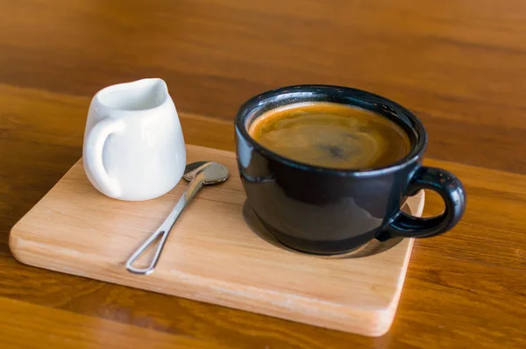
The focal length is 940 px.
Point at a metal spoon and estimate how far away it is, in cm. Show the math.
Pixel: (195, 183)
Edges: (132, 272), (214, 162)
Size in the image = √((214 − 132)² + (272 − 162)²) = 137 px
Actual size ≈ 7.7 cm
Distance from the camera = focal length × actual size ÷ size in the image = 940 × 7.7 ÷ 137 = 52.8 cm
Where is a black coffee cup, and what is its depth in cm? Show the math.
Pixel: (340, 192)
Edges: (237, 159), (465, 208)
Size in the image = √((465 − 237)² + (208 − 159)²) = 233 px
Actual size ≈ 11.3 cm
Distance from the camera = focal length × actual size ÷ size in the image = 940 × 11.3 ÷ 233 = 45.6 cm
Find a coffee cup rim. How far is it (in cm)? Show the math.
Pixel: (351, 100)
Edges: (238, 110), (425, 137)
Size in the image = √((425 − 238)² + (137 − 110)²) = 189 px
Actual size ≈ 10.0 cm
Distance from the camera = focal length × actual size ÷ size in the image = 940 × 10.0 ÷ 189 = 49.7 cm
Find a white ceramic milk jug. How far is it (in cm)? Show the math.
Pixel: (133, 141)
Edges: (133, 81), (133, 200)
Size in the image = 200 − 81 = 119 px
Actual size ≈ 6.3 cm
Distance from the camera = focal length × actual size ÷ size in the image = 940 × 6.3 ÷ 119 = 49.8 cm
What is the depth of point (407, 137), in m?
0.486
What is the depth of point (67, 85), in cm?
67.3
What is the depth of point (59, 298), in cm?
45.5
